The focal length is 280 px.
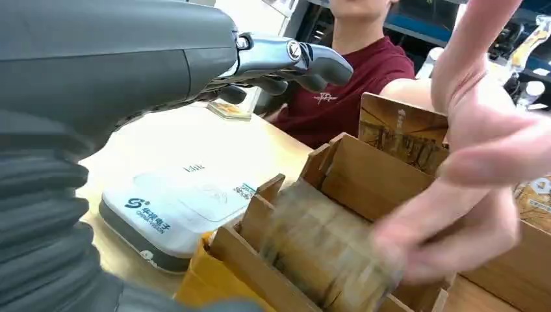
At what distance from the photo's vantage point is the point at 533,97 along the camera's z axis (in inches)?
54.03

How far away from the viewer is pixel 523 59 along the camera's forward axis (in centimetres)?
133.5

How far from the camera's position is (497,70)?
1378 millimetres

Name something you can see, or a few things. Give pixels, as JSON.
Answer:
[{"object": "white sensor", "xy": [182, 208]}, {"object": "card", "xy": [325, 253]}]

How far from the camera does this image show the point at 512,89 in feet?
4.59

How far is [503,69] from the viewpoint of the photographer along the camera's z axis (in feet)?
4.48
